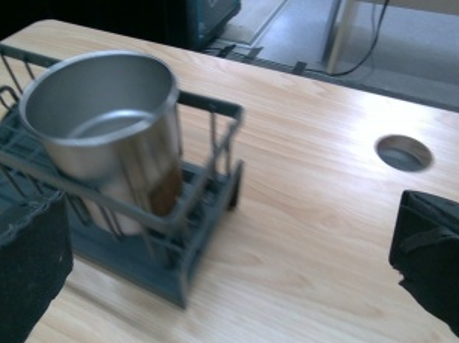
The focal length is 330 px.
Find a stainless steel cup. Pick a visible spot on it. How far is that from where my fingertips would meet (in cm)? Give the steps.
Where the fingertips would meet: pixel (228, 199), depth ≈ 11.2 cm
Stainless steel cup: pixel (98, 106), depth ≈ 20.5 cm
Forward = object depth - fingertip depth = 20.5 - 11.2 = 9.3 cm
Right of the fingertips ≈ -7.4 cm
Down from the fingertips ≈ -5.3 cm
Total distance = sqrt(forward^2 + right^2 + down^2) = sqrt(9.3^2 + (-7.4)^2 + (-5.3)^2) = 13.0 cm
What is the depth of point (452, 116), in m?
0.33
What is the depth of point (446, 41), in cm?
165.9
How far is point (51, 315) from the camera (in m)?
0.22
